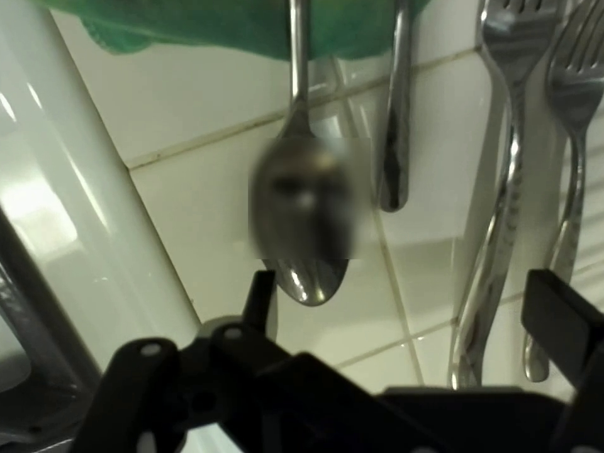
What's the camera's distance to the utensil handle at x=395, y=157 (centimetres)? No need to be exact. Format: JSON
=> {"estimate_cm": 17}
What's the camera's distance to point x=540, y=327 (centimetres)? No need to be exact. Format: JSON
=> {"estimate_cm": 15}
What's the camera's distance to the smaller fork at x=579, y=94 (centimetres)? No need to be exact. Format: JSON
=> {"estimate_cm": 17}
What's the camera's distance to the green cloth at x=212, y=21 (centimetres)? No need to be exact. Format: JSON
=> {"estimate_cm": 12}
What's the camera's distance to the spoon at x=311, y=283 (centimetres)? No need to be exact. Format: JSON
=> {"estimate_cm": 16}
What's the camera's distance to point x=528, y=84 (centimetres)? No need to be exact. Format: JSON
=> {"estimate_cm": 17}
